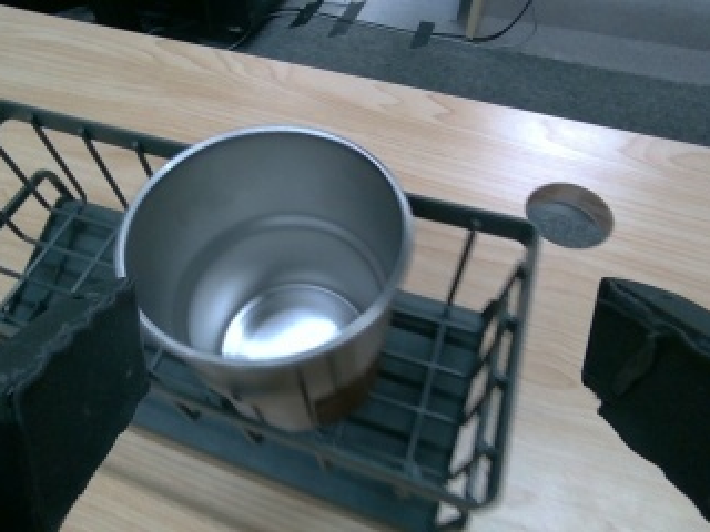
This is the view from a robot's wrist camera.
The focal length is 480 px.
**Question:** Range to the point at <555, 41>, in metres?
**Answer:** 1.492 m

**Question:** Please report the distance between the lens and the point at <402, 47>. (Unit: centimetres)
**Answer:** 147.9 cm

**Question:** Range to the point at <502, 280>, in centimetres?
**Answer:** 27.1 cm

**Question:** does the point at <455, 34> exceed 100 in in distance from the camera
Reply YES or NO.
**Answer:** NO

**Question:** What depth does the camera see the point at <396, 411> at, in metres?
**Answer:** 0.207 m

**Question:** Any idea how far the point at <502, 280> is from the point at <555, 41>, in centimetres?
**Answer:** 149.8 cm

